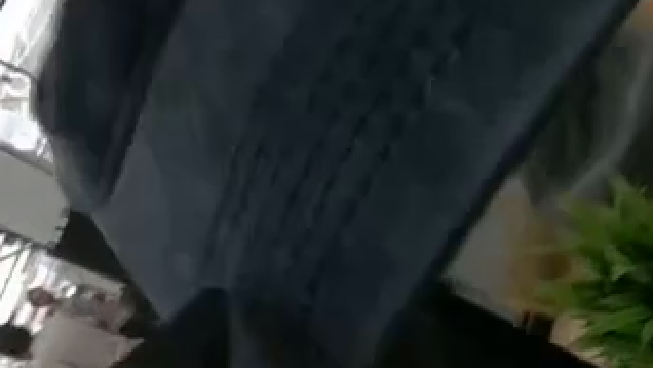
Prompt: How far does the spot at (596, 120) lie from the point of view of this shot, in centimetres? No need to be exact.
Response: 47 centimetres.

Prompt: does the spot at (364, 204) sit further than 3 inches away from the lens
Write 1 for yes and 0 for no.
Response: 1

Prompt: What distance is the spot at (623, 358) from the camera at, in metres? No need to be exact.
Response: 0.34 metres.

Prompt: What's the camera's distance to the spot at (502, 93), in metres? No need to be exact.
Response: 0.09 metres.

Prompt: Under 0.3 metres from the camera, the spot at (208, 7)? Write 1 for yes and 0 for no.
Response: 1

